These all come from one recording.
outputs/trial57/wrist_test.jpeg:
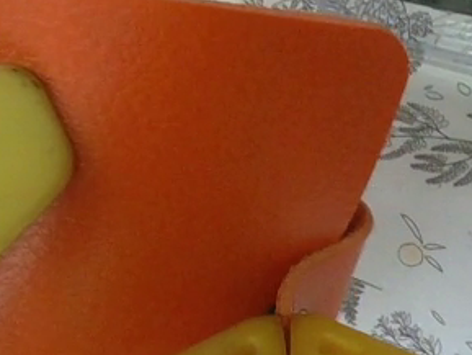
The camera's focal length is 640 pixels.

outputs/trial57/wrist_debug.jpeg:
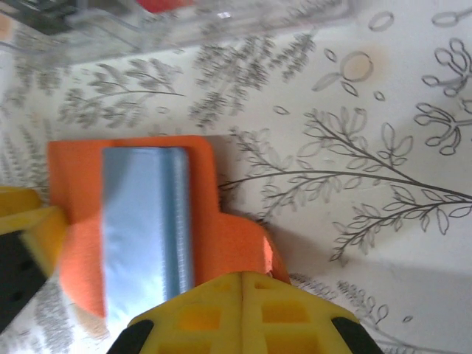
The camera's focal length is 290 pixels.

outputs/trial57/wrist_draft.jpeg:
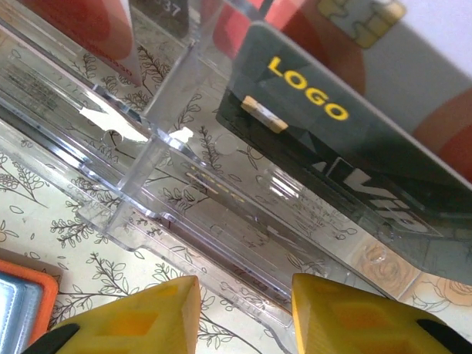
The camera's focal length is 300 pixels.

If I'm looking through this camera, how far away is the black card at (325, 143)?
Estimated at 63mm.
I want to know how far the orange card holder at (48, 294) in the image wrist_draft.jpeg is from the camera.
It's 140mm away.
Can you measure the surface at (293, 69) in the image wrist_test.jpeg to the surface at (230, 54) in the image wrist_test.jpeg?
Approximately 8mm.
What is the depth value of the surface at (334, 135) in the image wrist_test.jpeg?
80mm from the camera.
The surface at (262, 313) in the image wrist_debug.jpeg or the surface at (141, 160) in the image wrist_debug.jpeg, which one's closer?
The nearer one is the surface at (262, 313) in the image wrist_debug.jpeg.
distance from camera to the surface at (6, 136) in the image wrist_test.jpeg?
I'd estimate 72mm.
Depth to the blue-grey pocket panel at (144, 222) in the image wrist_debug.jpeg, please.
Approximately 123mm.
